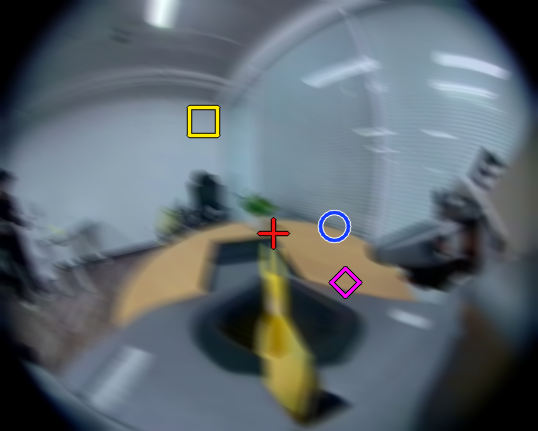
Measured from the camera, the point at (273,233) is 26.9 inches away.
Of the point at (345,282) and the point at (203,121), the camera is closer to the point at (345,282).
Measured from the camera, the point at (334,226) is 30.9 inches away.
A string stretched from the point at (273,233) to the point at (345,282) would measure 17.1 inches.
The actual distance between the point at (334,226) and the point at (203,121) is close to 103.9 inches.
